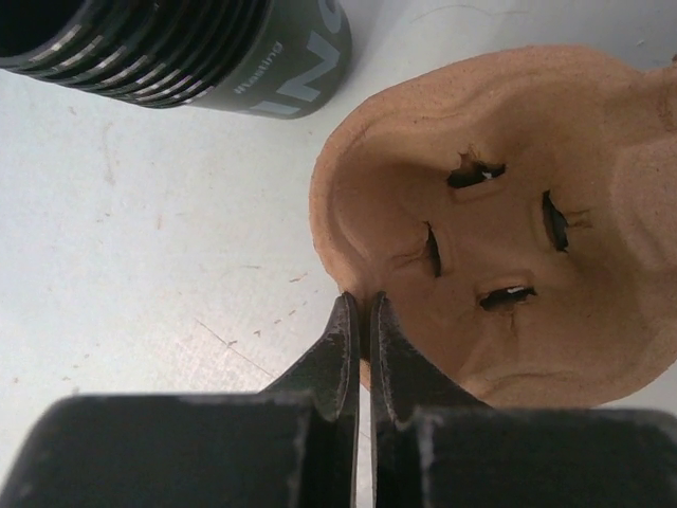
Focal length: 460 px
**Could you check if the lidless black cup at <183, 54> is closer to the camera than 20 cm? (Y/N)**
Y

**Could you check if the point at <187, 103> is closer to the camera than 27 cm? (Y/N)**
Y

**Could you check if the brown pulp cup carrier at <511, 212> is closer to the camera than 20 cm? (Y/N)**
Y

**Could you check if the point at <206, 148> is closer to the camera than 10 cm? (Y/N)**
N

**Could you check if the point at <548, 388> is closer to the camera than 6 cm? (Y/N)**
N

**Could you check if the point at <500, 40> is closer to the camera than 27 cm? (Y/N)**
Y

